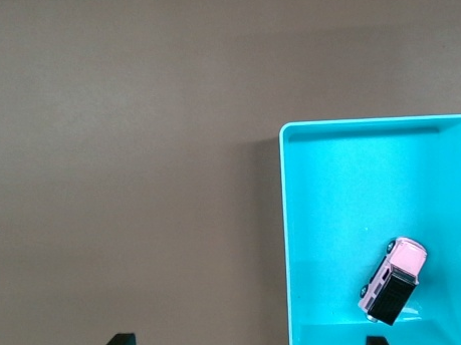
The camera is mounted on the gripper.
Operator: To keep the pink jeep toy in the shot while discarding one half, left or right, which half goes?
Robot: Left
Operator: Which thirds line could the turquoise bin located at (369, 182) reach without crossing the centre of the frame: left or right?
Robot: Right
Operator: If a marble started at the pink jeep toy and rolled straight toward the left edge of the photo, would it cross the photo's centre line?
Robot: Yes
